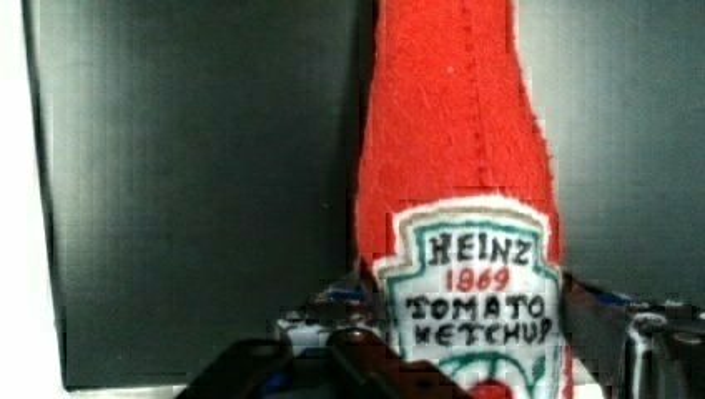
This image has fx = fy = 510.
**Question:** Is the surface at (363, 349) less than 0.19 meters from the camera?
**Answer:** Yes.

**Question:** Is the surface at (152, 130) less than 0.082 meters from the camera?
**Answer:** No.

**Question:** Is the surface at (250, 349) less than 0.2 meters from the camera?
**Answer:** Yes.

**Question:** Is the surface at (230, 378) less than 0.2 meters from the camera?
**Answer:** Yes.

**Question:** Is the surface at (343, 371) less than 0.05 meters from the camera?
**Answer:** No.

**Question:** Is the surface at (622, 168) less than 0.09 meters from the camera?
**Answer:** No.

